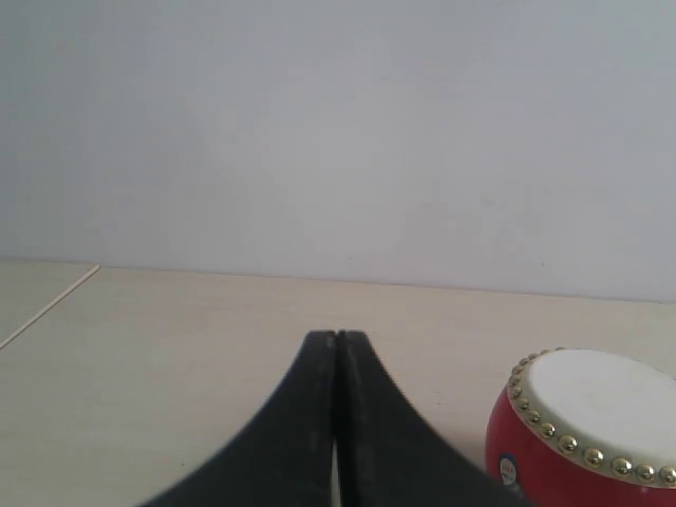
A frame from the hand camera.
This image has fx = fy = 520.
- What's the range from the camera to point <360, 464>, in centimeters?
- Roughly 6.9 cm.
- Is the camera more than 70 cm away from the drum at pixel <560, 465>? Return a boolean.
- False
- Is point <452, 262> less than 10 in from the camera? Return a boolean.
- False
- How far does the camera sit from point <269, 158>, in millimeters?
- Roughly 624 mm.
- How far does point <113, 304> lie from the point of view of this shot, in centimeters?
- Roughly 62.0 cm.
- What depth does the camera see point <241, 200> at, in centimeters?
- Roughly 65.1 cm.
